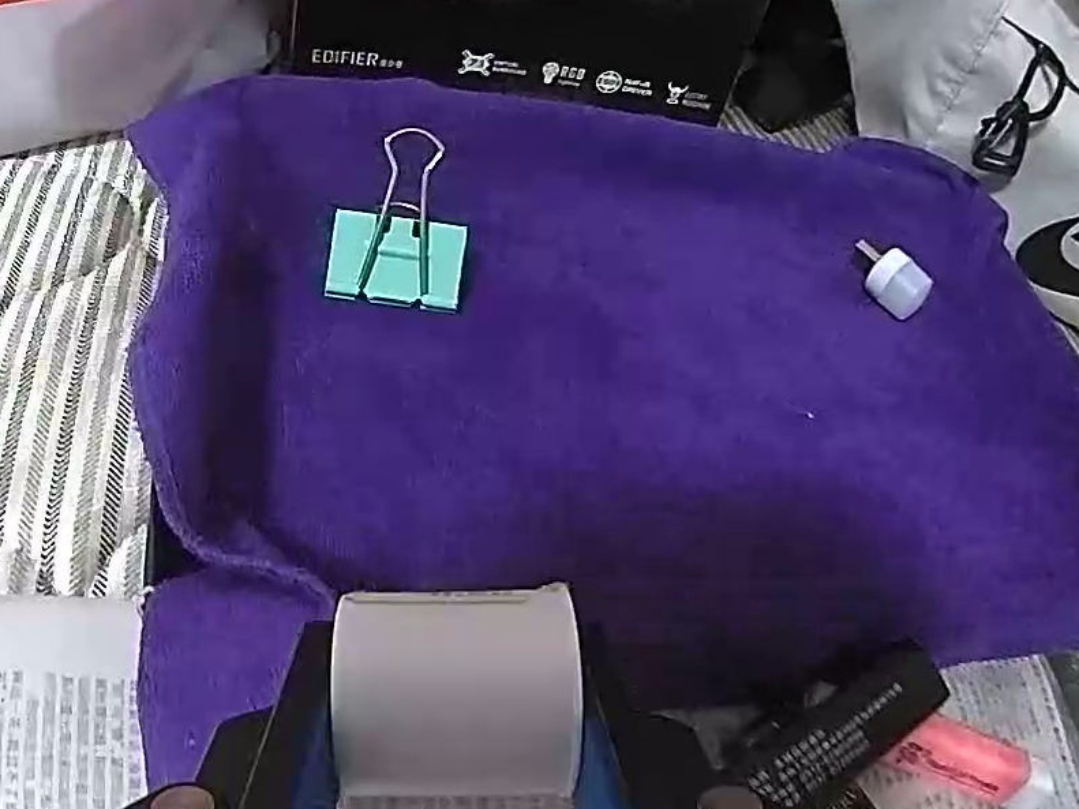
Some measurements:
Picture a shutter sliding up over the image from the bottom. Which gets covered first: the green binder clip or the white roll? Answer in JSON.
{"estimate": "the white roll"}
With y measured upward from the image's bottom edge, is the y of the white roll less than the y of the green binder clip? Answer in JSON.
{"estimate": "yes"}
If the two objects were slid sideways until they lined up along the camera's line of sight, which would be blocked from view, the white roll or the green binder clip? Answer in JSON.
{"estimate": "the green binder clip"}
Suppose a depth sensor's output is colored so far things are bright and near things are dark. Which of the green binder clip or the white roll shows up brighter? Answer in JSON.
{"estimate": "the green binder clip"}
